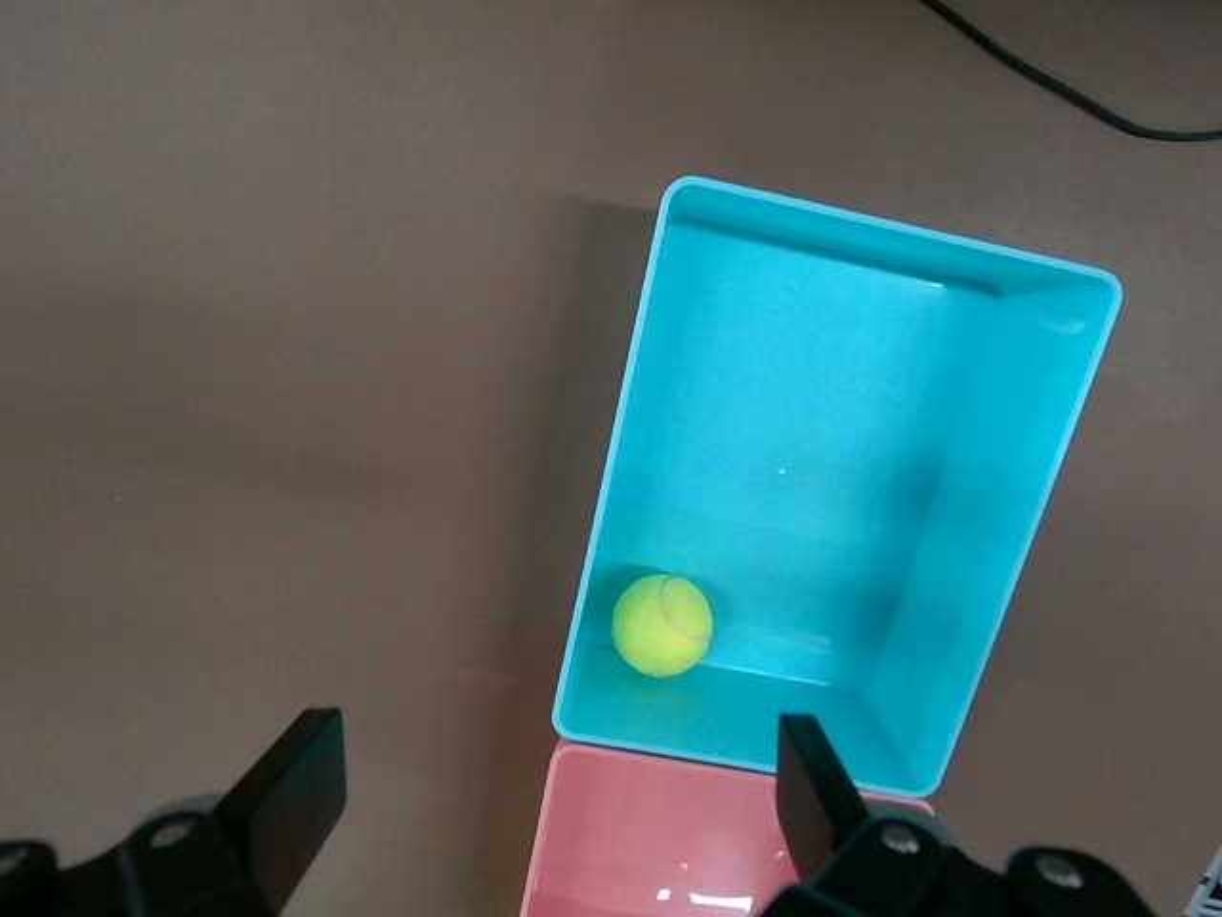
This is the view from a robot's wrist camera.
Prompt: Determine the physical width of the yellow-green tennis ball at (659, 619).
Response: 6.4 centimeters

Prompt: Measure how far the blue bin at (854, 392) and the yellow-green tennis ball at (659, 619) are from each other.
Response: 19.6 centimeters

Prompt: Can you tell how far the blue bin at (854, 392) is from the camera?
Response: 48.7 centimeters

